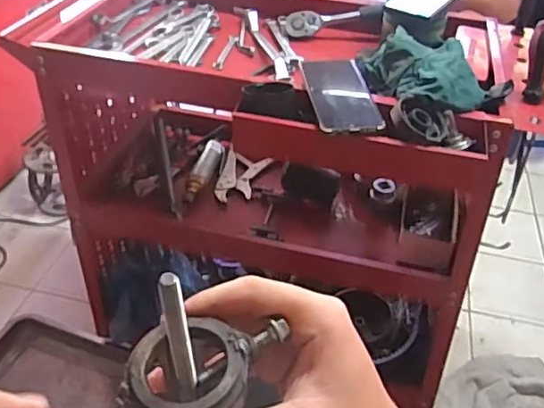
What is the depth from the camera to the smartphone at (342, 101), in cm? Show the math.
Edge pixels: (302, 62), (383, 129)
Actual span across the line of sight ≈ 13.4 cm
Span in the image = √((383 − 302)² + (129 − 62)²) = 105 px
Focal length ≈ 570 px
Distance from the camera = focal length × actual span ÷ span in the image = 570 × 13.4 ÷ 105 = 72.7 cm
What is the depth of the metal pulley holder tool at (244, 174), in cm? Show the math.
Edge pixels: (240, 153), (222, 203)
Actual span across the line of sight ≈ 10.4 cm
Span in the image = √((240 − 222)² + (203 − 153)²) = 53 px
Distance from the camera = focal length × actual span ÷ span in the image = 570 × 10.4 ÷ 53 = 111.8 cm
